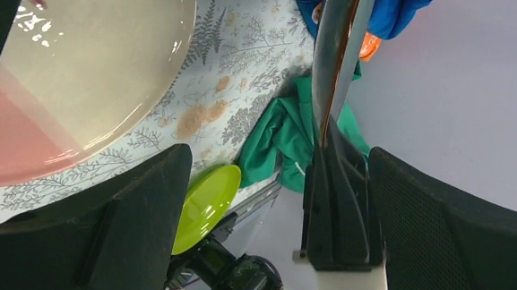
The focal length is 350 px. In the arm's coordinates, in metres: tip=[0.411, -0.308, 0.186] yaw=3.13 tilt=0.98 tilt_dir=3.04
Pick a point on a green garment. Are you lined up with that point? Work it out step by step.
Green garment: pixel (283, 129)
Where the gripper would land if lowered vertically: (53, 14)
Error right in the picture ≈ 0.185 m
Error up in the picture ≈ -0.336 m
Picture right, in the arm's axes = (cos(yaw), sin(yaw)) = (cos(3.13), sin(3.13)) = (-1.000, 0.012)
Picture up, in the arm's axes = (-sin(yaw), cos(yaw)) = (-0.012, -1.000)
Move = error right × picture right + error up × picture up = 0.185 × (-1.000, 0.012) + (-0.336) × (-0.012, -1.000) = (-0.181, 0.338) m
Target = tip + move = (0.411, -0.308) + (-0.181, 0.338) = (0.230, 0.030) m
Length of the move = √((-0.181)² + 0.338²) = 0.383 m
Lined up (within 0.02 m)? 0.383 ≥ 0.02, so no
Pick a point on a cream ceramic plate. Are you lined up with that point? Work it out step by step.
Cream ceramic plate: pixel (94, 53)
Where the gripper would land if lowered vertically: (53, 14)
Error right in the picture ≈ 0.008 m
Error up in the picture ≈ -0.040 m
Picture right, in the arm's axes = (cos(yaw), sin(yaw)) = (cos(3.13), sin(3.13)) = (-1.000, 0.012)
Picture up, in the arm's axes = (-sin(yaw), cos(yaw)) = (-0.012, -1.000)
Move = error right × picture right + error up × picture up = 0.008 × (-1.000, 0.012) + (-0.040) × (-0.012, -1.000) = (-0.008, 0.040) m
Target = tip + move = (0.411, -0.308) + (-0.008, 0.040) = (0.403, -0.268) m
Length of the move = √((-0.008)² + 0.040²) = 0.041 m
Lined up (within 0.02 m)? 0.041 ≥ 0.02, so no
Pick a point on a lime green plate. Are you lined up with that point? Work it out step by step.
Lime green plate: pixel (210, 196)
Where the gripper would land if lowered vertically: (53, 14)
Error right in the picture ≈ 0.043 m
Error up in the picture ≈ -0.371 m
Picture right, in the arm's axes = (cos(yaw), sin(yaw)) = (cos(3.13), sin(3.13)) = (-1.000, 0.012)
Picture up, in the arm's axes = (-sin(yaw), cos(yaw)) = (-0.012, -1.000)
Move = error right × picture right + error up × picture up = 0.043 × (-1.000, 0.012) + (-0.371) × (-0.012, -1.000) = (-0.039, 0.372) m
Target = tip + move = (0.411, -0.308) + (-0.039, 0.372) = (0.372, 0.064) m
Length of the move = √((-0.039)² + 0.372²) = 0.374 m
Lined up (within 0.02 m)? 0.374 ≥ 0.02, so no
